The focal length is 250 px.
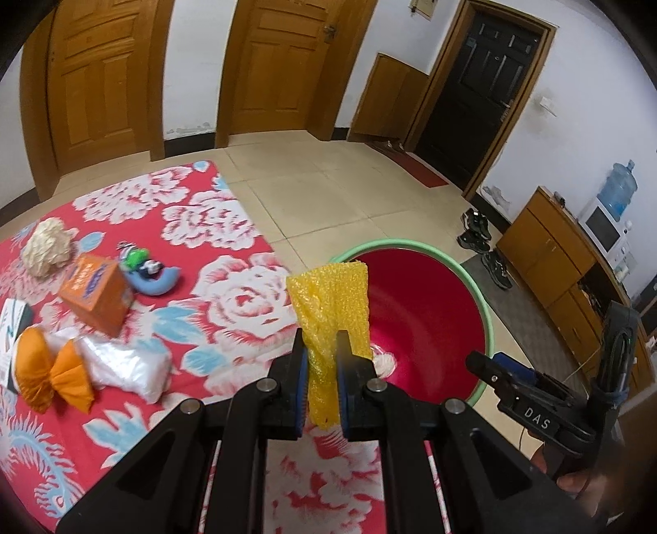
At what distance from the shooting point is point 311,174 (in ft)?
4.841

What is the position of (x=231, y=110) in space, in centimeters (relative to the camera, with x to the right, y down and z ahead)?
(-60.9, -105.0, 131.6)

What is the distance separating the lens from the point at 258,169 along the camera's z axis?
138.0 cm

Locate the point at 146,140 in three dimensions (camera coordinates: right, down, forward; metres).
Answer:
(-1.208, -0.887, 1.210)

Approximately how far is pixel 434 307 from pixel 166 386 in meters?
0.372

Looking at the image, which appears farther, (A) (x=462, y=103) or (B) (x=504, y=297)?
(A) (x=462, y=103)

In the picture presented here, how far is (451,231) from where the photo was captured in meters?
1.498

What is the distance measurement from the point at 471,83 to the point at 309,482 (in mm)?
2797

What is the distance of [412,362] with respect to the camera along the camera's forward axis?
45.0cm

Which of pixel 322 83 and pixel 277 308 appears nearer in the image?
pixel 277 308

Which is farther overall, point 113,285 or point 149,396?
point 113,285

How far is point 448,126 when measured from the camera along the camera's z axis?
78.28 inches

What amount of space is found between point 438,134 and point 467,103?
0.475m

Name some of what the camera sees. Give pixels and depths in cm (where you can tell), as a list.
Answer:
- white box (12, 325)
- yellow foam net (333, 313)
- blue-green toy (150, 271): 17.8 cm
- orange box (96, 293)
- cabinet (550, 254)
- crumpled white wad (45, 250)

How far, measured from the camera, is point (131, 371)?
0.359 feet

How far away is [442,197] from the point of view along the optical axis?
1827mm

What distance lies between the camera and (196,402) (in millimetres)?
64

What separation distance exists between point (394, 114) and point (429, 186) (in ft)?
2.691
